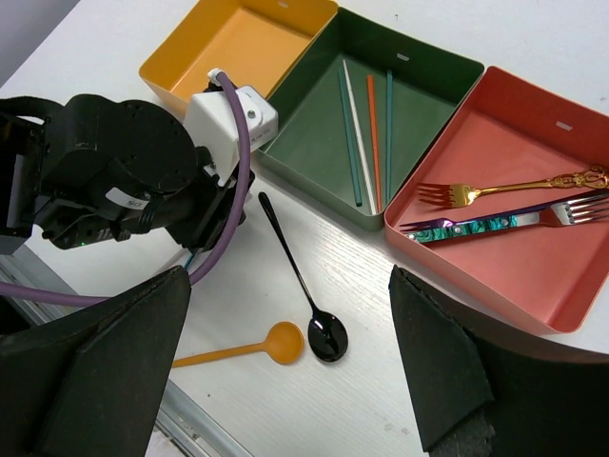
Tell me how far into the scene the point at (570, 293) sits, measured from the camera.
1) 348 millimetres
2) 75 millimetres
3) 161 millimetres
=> 1)
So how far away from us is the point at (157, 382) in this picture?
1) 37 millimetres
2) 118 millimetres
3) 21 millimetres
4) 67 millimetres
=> 2)
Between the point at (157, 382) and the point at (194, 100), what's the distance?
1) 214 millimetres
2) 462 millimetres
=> 1)
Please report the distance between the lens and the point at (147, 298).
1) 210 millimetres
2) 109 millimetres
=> 2)
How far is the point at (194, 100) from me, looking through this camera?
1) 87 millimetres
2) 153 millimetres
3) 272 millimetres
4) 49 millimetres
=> 3)
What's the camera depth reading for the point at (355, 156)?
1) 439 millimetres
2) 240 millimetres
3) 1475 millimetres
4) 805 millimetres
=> 1)
